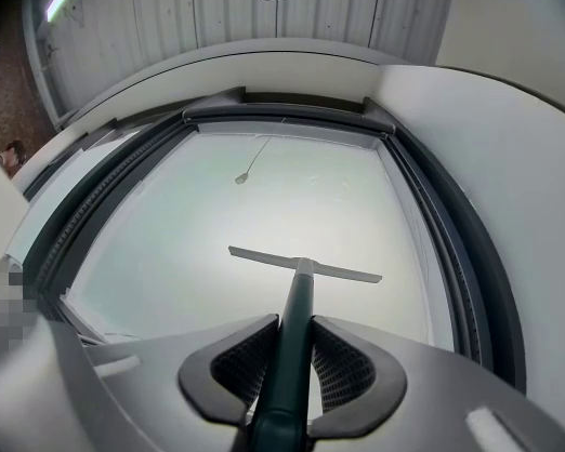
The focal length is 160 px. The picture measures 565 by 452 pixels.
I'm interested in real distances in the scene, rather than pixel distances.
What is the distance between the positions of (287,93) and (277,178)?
3.284ft

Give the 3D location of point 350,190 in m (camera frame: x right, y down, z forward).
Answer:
(0.164, -0.089, 0.379)

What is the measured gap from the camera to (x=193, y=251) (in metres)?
0.273

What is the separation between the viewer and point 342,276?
240 mm

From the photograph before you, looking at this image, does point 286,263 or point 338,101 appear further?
point 338,101

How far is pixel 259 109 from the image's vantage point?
0.505m

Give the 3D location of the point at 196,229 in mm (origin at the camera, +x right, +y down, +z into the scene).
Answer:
(-168, 6, 305)

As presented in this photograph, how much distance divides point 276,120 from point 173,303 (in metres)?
0.571

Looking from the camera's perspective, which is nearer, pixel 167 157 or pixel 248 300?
pixel 248 300

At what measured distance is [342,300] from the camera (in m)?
0.216

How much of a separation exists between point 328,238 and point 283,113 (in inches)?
18.11

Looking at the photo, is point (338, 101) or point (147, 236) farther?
point (338, 101)

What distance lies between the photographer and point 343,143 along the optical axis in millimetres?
547

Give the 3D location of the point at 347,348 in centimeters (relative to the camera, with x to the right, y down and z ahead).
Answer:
(2.9, 5.6, 5.9)

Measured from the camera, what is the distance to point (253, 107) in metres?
0.508

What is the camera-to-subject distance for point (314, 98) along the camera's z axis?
970 mm

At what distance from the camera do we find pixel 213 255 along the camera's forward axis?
0.267 m

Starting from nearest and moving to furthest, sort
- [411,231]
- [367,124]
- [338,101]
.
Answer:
[411,231]
[367,124]
[338,101]

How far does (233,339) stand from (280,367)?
30mm

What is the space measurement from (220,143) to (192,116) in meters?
0.190

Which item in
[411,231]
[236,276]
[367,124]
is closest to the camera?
[236,276]

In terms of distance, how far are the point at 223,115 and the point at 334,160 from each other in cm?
43.5

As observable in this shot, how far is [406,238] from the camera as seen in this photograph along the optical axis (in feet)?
0.941
